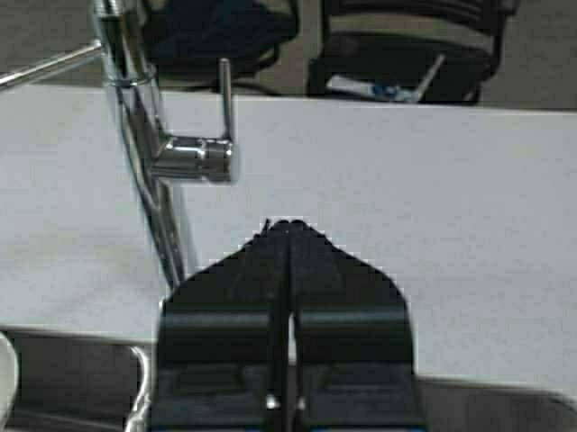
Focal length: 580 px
**What's the distance from my viewpoint to the faucet lever @ (x=203, y=159) in inches? A rough figure will do. Format: JSON**
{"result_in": 17}

**Compute the depth of the surface at (x=88, y=175) in camera coordinates. [inches] A rough figure will do. Format: JSON**
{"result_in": 29}

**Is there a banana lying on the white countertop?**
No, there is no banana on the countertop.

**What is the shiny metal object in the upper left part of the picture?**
A chrome faucet

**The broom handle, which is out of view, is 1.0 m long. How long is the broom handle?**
The broom handle is 1.0 m long.

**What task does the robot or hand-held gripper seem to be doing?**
It seems to be working at a sink, perhaps reaching in to handle something there.

